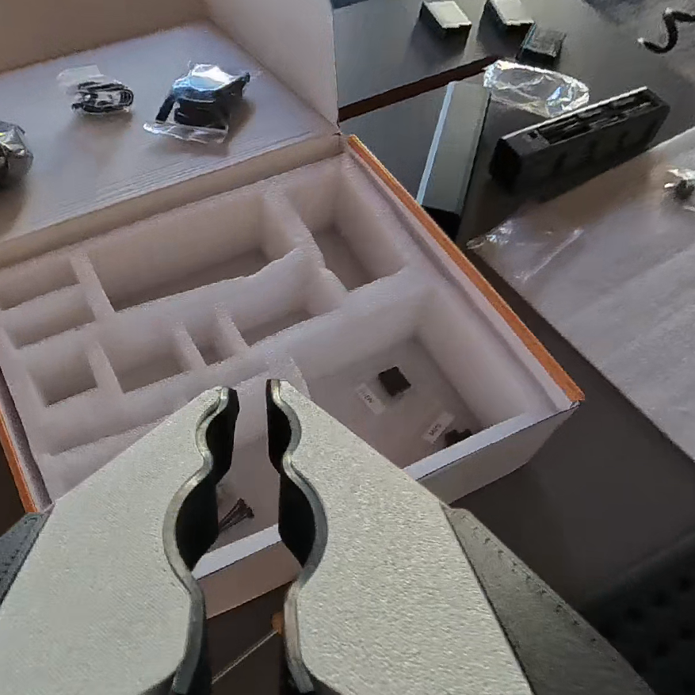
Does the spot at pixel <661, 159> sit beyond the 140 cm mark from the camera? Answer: no
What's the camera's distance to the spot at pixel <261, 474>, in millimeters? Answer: 444 mm
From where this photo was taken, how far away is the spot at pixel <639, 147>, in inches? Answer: 28.1 in
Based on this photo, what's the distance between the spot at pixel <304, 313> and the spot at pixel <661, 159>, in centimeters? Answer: 41.5 cm
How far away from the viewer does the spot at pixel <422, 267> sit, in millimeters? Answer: 493 mm
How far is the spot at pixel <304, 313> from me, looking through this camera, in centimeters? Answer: 50.3 cm
